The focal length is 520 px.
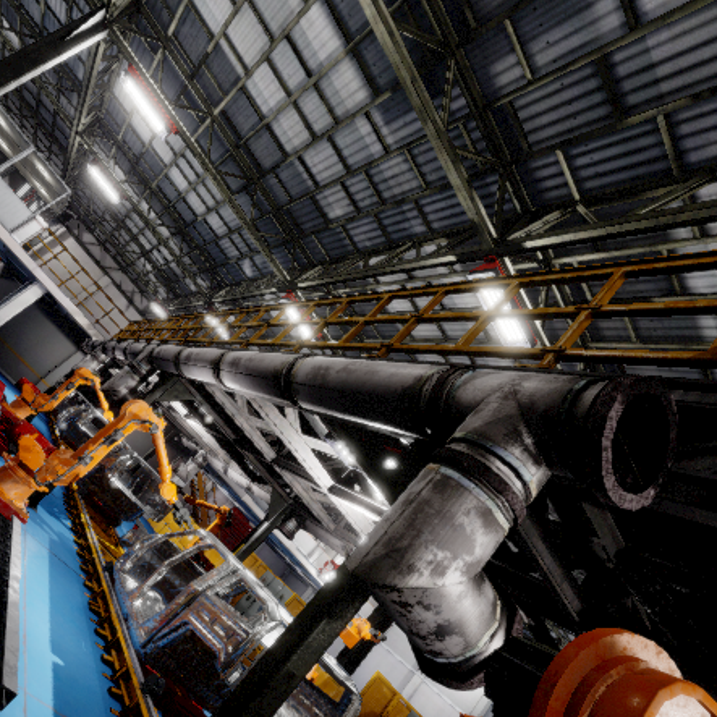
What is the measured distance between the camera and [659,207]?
23.4 ft

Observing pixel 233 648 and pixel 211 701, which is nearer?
pixel 233 648

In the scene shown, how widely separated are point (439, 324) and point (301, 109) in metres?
5.86

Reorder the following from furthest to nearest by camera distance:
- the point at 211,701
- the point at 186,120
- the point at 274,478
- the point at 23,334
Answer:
the point at 23,334 → the point at 186,120 → the point at 274,478 → the point at 211,701

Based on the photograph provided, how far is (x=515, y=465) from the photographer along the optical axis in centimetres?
246

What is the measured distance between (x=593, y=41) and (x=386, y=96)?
3651 mm

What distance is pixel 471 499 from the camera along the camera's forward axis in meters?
2.35

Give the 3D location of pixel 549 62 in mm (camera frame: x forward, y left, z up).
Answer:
(7473, -2536, 3962)

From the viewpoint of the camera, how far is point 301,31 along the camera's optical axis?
9.99 m

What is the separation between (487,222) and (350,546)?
6.10m

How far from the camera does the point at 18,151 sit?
73.2 feet

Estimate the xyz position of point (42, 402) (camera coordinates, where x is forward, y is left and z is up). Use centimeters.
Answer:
(1247, 800, -113)

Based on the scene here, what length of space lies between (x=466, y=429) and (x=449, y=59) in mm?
7317

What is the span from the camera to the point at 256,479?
1328cm

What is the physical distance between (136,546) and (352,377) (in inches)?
218

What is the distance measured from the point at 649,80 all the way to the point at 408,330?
447 cm

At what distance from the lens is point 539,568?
12.9 ft

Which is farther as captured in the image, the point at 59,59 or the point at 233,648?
the point at 59,59

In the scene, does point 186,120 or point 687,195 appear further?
point 186,120

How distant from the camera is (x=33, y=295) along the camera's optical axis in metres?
20.5

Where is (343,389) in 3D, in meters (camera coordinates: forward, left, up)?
(3.92, 0.12, -0.25)

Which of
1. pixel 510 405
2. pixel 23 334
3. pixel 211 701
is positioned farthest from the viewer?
pixel 23 334

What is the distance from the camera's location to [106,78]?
54.7 feet
